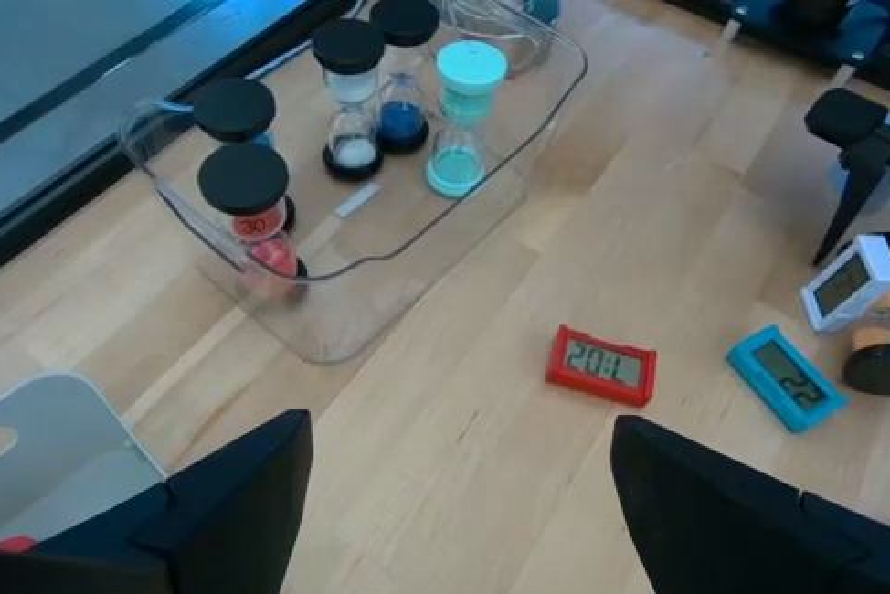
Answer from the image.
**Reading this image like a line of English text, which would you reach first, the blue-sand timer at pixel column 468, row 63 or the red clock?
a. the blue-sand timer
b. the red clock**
a

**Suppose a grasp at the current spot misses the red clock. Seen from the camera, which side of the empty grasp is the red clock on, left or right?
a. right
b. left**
a

